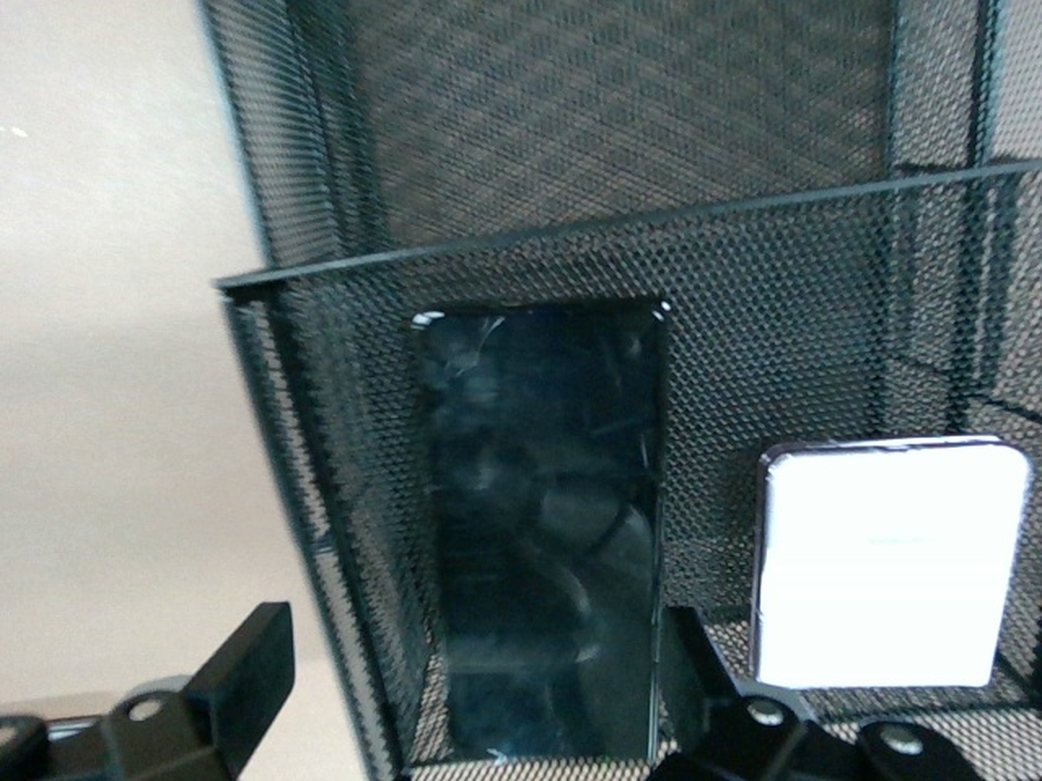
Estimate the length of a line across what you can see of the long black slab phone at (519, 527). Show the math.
Real span: about 6.8 cm
Edges: (433, 527), (655, 529)
Span in the image = sqrt((655 - 433)^2 + (529 - 527)^2) = 222 px
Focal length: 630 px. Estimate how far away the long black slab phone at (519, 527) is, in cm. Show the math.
Depth = focal length * real span / span in the image = 630 * 6.8 / 222 = 19.3 cm
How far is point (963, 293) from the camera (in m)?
0.254
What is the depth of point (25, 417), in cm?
33.3
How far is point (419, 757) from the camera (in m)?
0.240
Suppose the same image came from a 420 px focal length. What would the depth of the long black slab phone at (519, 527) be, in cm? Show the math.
Depth = focal length * real span / span in the image = 420 * 6.8 / 222 = 12.9 cm
